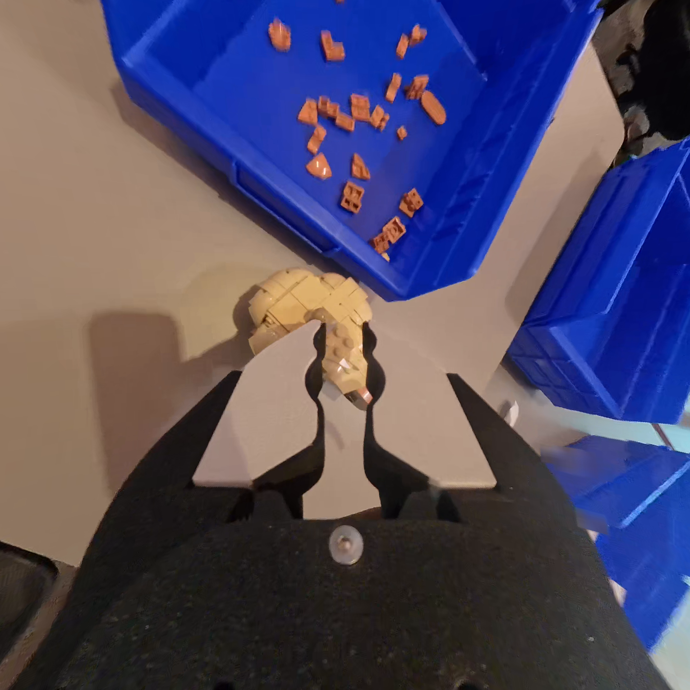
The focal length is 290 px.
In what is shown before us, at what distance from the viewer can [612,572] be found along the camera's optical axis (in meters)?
0.485

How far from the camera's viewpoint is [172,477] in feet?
0.207

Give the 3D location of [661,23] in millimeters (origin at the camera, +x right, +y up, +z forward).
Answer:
(1317, 1338, 1205)

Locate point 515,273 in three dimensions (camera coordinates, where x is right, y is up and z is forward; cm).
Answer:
(20.1, 8.4, 34.1)

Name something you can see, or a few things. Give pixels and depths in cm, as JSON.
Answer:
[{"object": "tan brick-built model", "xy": [306, 298], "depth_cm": 16.4}, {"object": "counter", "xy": [93, 224], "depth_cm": 17.9}, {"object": "blue bin", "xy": [467, 238], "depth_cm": 19.3}]

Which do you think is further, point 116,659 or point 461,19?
point 461,19

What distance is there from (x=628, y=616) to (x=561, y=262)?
53.2 centimetres

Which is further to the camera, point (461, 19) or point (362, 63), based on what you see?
point (461, 19)

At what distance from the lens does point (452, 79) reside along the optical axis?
0.287 meters

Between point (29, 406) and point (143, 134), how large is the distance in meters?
0.182

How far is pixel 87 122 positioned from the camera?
17.5 cm

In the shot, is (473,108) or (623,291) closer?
(473,108)

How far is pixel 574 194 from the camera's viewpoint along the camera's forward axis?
384 millimetres

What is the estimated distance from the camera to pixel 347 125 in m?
0.238

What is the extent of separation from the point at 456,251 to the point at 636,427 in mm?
779

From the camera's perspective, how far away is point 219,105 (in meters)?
0.202

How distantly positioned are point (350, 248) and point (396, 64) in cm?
20.2

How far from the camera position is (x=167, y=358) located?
7.81 inches
